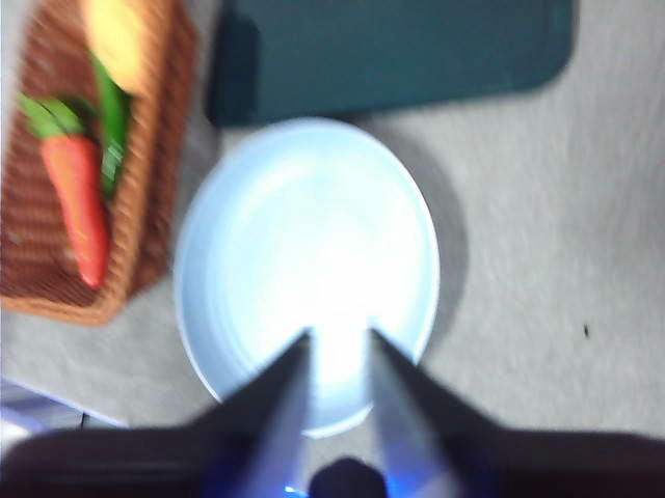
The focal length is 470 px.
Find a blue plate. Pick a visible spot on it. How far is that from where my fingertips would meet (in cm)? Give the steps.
Where the fingertips would meet: pixel (344, 360), depth ≈ 12.3 cm
Blue plate: pixel (313, 250), depth ≈ 31.9 cm
Ahead = object depth − fingertip depth = 31.9 − 12.3 = 19.6 cm
Right of the fingertips ≈ -2.0 cm
Down from the fingertips ≈ -2.8 cm
Straight-line distance = √(ahead² + right² + down²) = √(19.6² + (-2.0)² + (-2.8)²) = 19.9 cm
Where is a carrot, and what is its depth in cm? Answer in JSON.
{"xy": [76, 202], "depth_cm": 38.8}
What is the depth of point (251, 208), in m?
0.34
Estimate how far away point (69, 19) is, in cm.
42.9
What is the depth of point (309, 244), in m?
0.32
